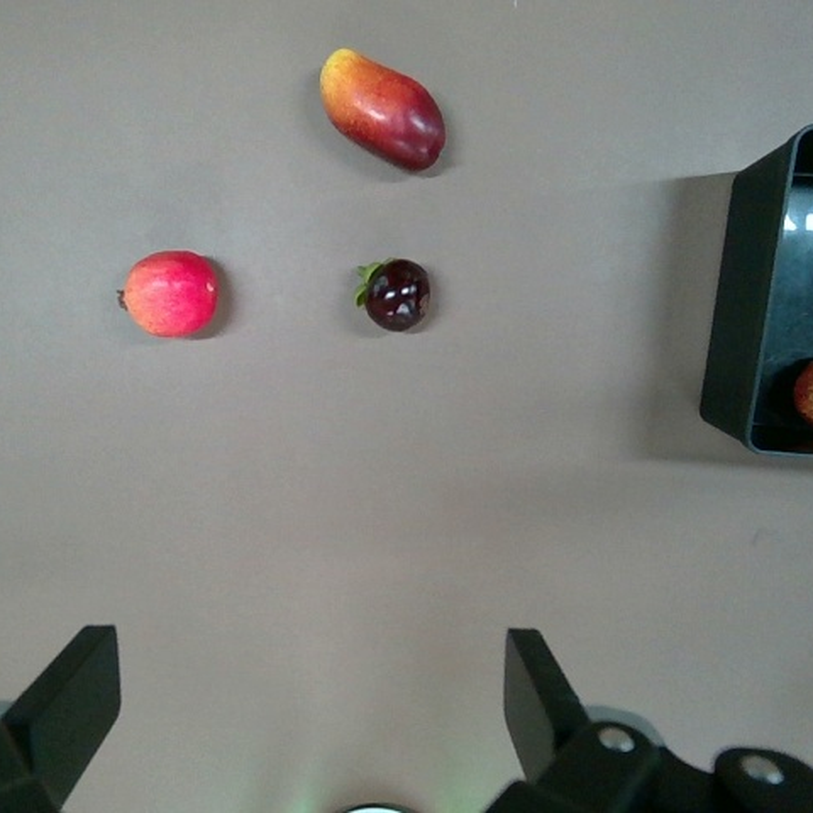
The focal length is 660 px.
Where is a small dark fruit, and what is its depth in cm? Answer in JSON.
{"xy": [393, 292], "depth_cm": 55.0}
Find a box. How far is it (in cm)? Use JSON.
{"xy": [805, 263], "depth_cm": 57.2}
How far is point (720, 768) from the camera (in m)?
0.10
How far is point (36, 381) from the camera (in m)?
0.64
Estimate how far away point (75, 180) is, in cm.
60.6
